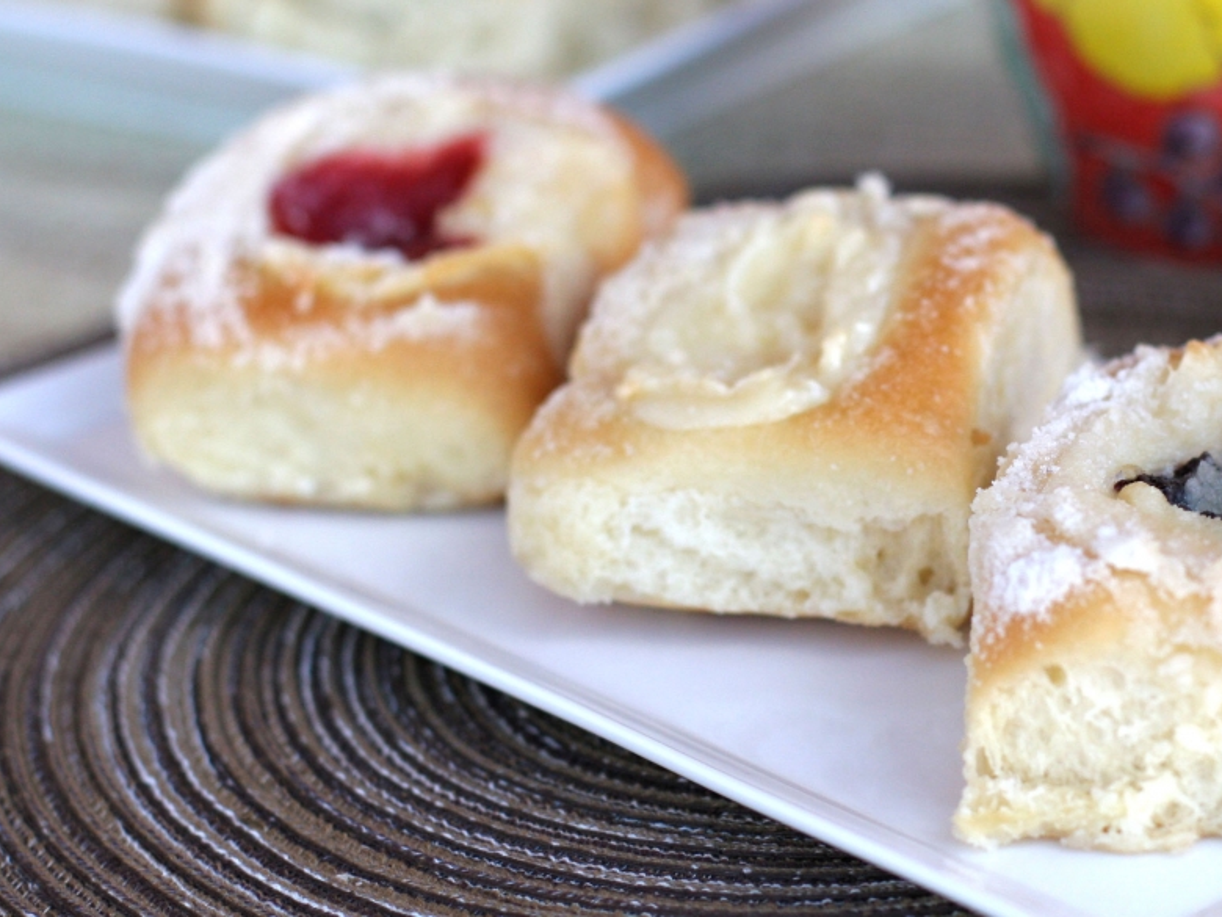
### Would a 3 cm slot accommodate the raspberry filled kolache near (381,287) widthwise?
No.

### Is the cream cheese filled kolache near (796,409) more than 11 cm wide, edge to edge?
No.

### Q: distance between the cream cheese filled kolache near (796,409) and the raspberry filled kolache near (381,287)?
8.0 cm.

